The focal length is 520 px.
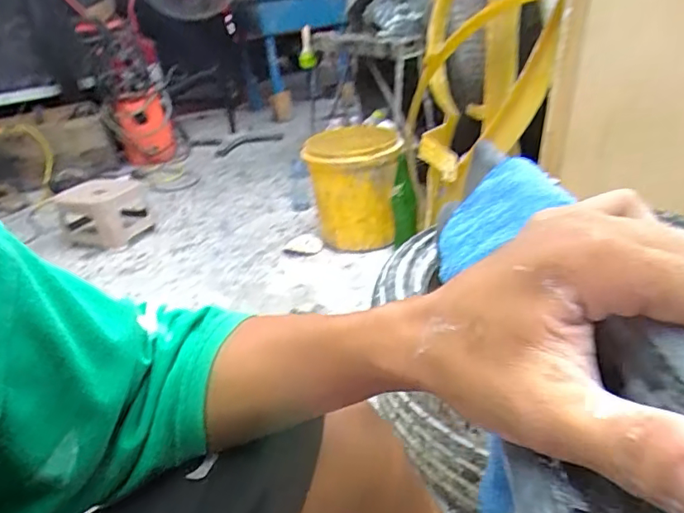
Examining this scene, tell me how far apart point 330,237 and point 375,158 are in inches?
11.18

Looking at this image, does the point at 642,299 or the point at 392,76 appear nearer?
the point at 642,299

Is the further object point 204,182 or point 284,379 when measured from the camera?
point 204,182

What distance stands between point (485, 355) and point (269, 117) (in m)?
2.800

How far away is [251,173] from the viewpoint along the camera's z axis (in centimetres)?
214.2

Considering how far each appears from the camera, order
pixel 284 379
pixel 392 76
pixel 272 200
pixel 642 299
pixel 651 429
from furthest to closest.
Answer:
pixel 272 200
pixel 392 76
pixel 284 379
pixel 642 299
pixel 651 429

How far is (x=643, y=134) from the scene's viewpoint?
3.748ft

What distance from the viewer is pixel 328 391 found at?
0.861ft

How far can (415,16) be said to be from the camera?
4.528 ft

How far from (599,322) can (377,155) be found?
118.9 cm

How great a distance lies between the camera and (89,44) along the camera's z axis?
2.294m

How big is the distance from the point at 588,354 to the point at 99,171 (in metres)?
2.383

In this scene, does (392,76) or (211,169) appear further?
(211,169)

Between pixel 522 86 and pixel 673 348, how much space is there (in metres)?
1.204

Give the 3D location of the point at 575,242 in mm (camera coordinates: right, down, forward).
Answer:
(77, -5, 171)

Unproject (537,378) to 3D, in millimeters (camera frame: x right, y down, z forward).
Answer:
(61, 38, 164)

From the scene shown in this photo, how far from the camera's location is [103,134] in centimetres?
227.7

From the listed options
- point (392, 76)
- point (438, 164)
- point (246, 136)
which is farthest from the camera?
point (246, 136)

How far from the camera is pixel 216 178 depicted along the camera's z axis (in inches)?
90.56

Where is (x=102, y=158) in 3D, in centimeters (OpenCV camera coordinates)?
(-102.9, -42.2, 223.8)

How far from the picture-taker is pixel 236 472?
320mm

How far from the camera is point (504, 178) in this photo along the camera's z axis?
1.204 feet

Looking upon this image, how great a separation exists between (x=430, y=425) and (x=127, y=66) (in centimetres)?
219.2
